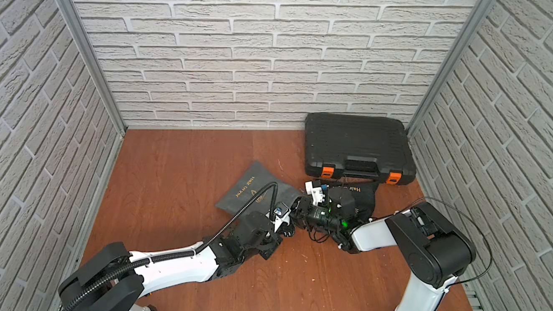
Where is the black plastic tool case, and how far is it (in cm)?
(383, 146), 107.1 cm
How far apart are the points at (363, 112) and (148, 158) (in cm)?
85.4
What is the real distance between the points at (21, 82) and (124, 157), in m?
0.474
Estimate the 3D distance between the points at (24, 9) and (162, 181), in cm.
60.1
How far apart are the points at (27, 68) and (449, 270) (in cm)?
98.7
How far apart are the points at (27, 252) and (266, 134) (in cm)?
84.5
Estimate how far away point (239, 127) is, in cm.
126.3
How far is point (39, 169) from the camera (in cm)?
77.8
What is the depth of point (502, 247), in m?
0.811
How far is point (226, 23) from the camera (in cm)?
93.3
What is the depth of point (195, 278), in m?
0.574
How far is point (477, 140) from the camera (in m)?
0.900
